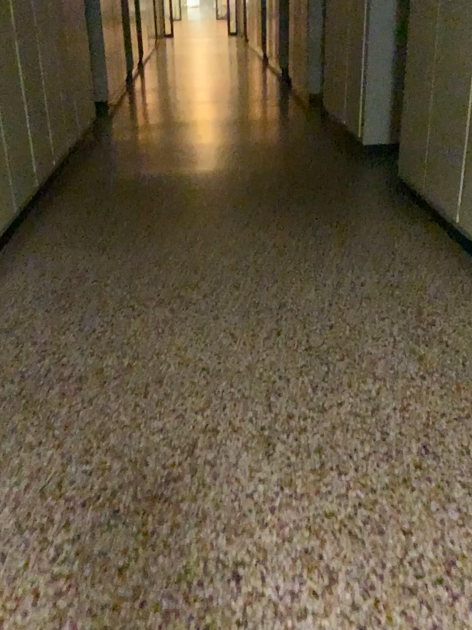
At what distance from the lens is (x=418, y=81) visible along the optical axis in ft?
14.1

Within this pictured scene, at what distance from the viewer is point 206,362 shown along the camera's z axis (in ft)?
9.33

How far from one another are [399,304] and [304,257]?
752mm

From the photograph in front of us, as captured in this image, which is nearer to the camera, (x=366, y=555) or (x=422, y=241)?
(x=366, y=555)

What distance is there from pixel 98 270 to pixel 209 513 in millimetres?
2030

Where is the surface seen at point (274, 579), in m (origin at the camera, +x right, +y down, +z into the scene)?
(0.10, 0.67, 1.80)

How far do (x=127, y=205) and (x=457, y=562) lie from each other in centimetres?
361

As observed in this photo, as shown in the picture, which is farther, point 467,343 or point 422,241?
point 422,241

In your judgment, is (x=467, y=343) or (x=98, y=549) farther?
(x=467, y=343)

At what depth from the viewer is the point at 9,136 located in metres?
4.14

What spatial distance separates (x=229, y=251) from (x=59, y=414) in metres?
1.74

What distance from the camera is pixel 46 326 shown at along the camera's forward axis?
10.4 ft

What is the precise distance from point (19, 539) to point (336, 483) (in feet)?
3.03

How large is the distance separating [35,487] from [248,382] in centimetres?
89

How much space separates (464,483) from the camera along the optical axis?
210cm

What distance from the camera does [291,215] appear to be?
4.56 meters

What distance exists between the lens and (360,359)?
9.24ft

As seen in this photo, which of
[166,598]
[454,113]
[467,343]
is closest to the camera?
[166,598]

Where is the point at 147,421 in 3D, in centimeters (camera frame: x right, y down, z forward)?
(-31, 37, 247)

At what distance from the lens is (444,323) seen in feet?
10.1

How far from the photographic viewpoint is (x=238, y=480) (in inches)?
85.0

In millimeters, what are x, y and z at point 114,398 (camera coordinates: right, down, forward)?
(-453, 311, 2613)

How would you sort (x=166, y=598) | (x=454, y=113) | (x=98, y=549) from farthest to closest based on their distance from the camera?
(x=454, y=113)
(x=98, y=549)
(x=166, y=598)
